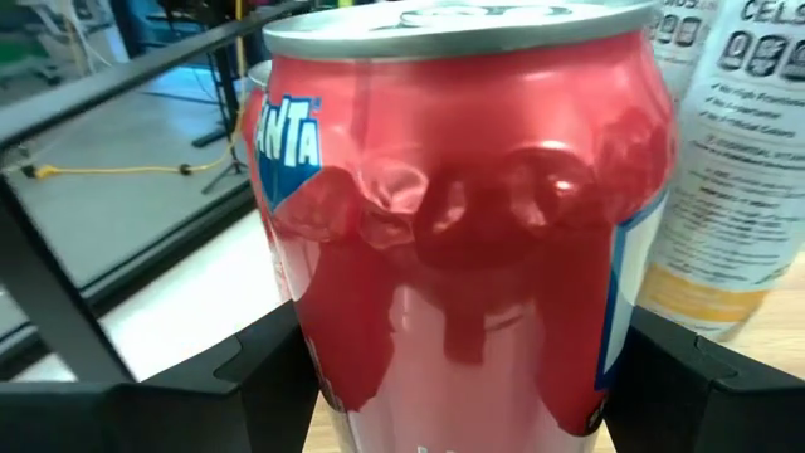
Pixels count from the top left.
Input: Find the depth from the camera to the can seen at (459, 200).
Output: approx. 0.051 m
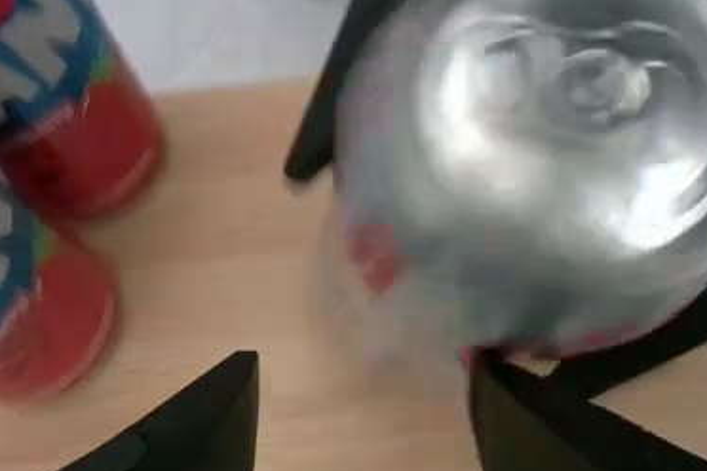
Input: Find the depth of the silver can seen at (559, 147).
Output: approx. 0.084 m
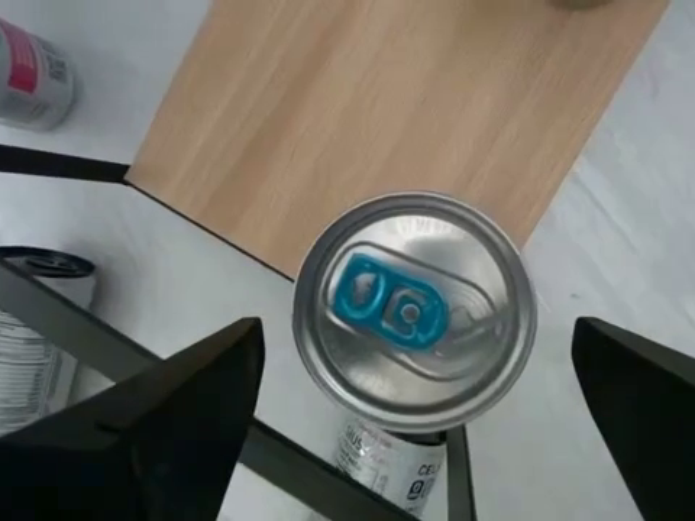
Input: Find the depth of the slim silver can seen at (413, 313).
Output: approx. 0.102 m
